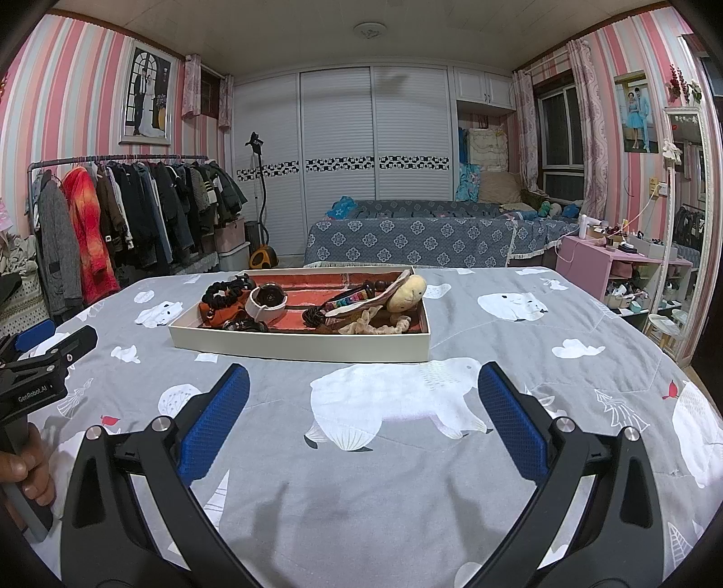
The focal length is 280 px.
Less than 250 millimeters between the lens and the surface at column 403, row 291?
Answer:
no
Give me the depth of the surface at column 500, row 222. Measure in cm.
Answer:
152.9
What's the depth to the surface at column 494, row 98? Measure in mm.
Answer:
2774
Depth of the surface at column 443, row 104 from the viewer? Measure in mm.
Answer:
2904
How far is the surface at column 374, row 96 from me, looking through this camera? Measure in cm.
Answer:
292.3
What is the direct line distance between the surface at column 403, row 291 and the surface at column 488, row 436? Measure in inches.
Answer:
7.6
